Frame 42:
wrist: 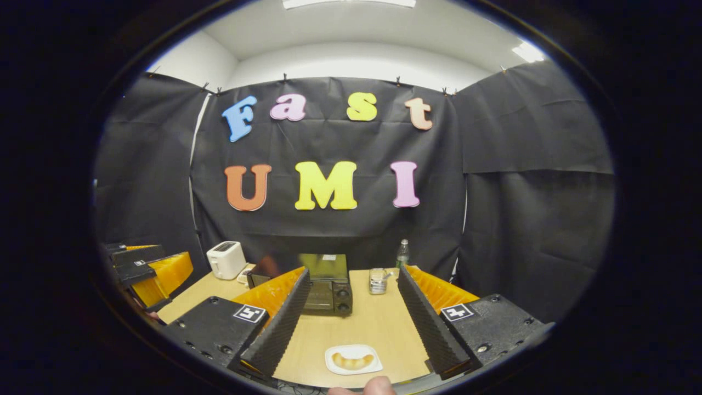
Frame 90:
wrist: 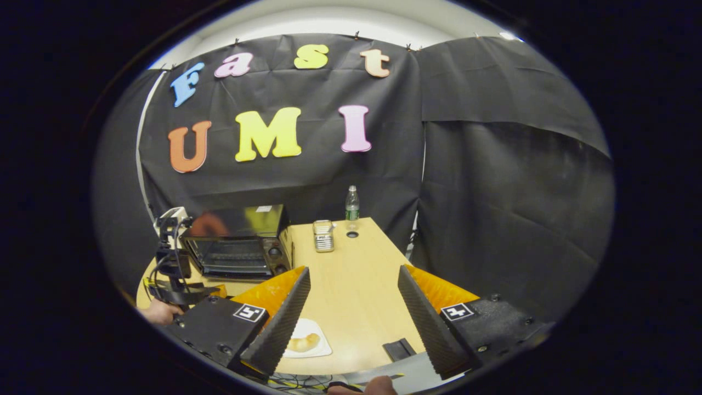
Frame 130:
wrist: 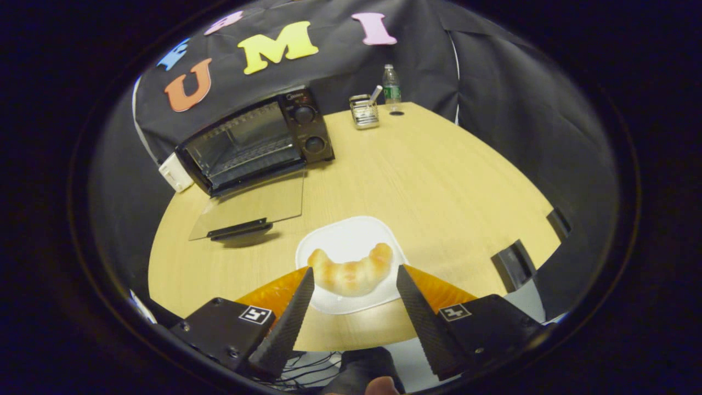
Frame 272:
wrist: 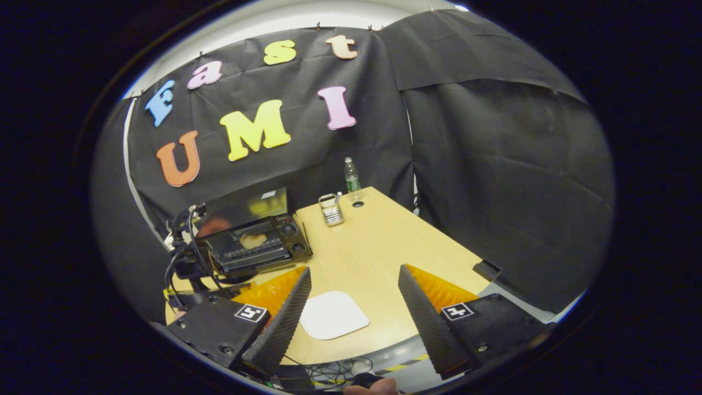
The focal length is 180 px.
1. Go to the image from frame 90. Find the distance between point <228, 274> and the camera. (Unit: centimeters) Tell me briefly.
Point <228, 274> has a depth from the camera of 41.3 cm.
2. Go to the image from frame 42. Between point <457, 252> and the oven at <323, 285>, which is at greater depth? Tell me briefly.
From the camera's viewpoint, the farther of point <457, 252> and the oven at <323, 285> is point <457, 252>.
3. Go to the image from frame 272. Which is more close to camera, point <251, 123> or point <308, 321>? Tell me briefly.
For point <251, 123> versus point <308, 321>, closer to the camera is point <308, 321>.
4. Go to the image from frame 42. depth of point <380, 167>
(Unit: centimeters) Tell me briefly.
The z-distance from the camera to point <380, 167> is 103.6 cm.
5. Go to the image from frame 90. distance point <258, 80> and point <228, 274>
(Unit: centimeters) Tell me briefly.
The vector from point <258, 80> to point <228, 274> has a length of 105.8 cm.
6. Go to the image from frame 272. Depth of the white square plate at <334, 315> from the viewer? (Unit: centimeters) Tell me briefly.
The distance between the lens and the white square plate at <334, 315> is 30.9 cm.
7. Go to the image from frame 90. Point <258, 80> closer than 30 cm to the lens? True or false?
false
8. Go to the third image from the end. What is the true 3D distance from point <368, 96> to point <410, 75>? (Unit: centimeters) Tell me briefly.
Going straight from point <368, 96> to point <410, 75> covers 43.5 cm.
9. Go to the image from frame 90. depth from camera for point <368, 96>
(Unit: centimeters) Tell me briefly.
The camera sees point <368, 96> at a depth of 86.8 cm.
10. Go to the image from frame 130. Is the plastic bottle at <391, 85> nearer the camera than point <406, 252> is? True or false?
false
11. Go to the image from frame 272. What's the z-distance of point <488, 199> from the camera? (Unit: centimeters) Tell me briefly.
The camera is separated from point <488, 199> by 70.2 cm.
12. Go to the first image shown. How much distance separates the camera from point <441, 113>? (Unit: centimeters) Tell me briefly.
In camera coordinates, point <441, 113> has a depth of 107.5 cm.
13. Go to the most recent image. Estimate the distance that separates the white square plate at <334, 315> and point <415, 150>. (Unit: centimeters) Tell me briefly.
Measured point to point, the white square plate at <334, 315> and point <415, 150> are 114.1 cm apart.
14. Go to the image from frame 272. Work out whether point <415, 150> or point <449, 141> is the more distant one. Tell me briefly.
Comparing how far point <415, 150> and point <449, 141> are from the camera, the farther is point <415, 150>.
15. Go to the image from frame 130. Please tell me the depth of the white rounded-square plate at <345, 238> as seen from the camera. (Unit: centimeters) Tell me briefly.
The z-distance from the camera to the white rounded-square plate at <345, 238> is 24.8 cm.
